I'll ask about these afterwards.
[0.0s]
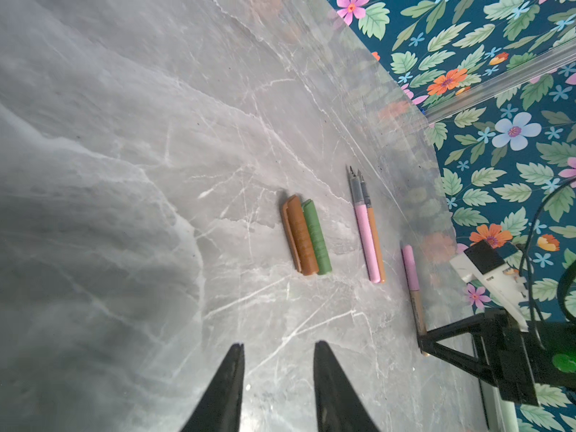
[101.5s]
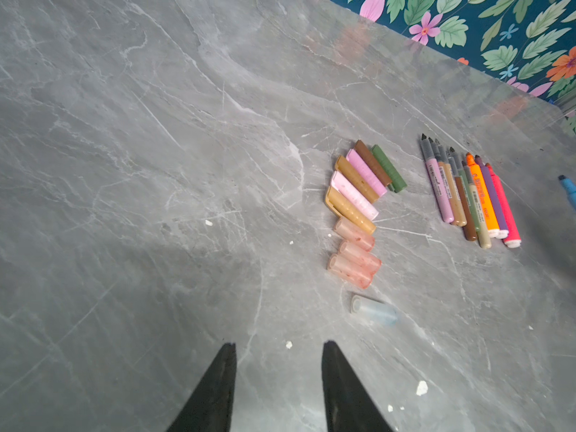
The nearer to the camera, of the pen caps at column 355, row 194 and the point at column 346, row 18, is the pen caps at column 355, row 194.
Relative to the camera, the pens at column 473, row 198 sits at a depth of 31.7 cm.
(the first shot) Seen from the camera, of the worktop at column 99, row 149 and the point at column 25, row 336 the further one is the worktop at column 99, row 149.
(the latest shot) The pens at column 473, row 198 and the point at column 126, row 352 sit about 39.1 cm from each other.
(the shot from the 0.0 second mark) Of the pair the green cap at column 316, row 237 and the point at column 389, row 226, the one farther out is the point at column 389, row 226.
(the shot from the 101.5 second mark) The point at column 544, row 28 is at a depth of 50.6 cm.
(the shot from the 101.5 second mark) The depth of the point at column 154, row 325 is 15.1 cm.
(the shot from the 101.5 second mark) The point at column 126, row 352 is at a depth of 14.1 cm.
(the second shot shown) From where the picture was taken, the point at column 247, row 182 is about 21.7 cm away.
